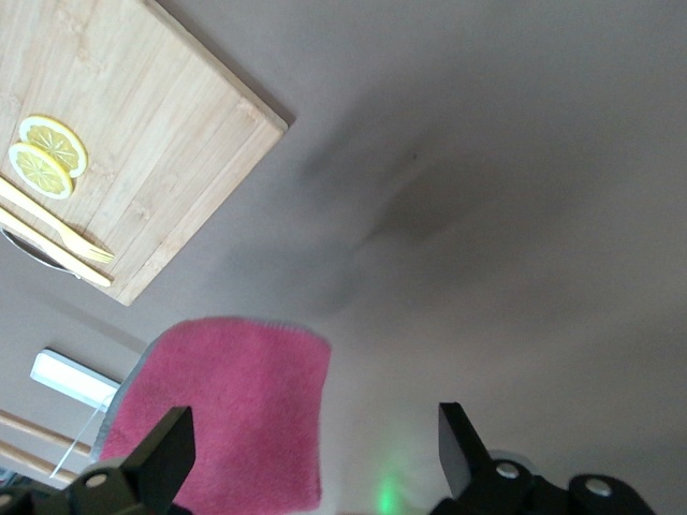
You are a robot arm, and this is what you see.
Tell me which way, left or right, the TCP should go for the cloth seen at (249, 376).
left

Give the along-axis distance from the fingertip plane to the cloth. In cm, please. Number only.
7.8

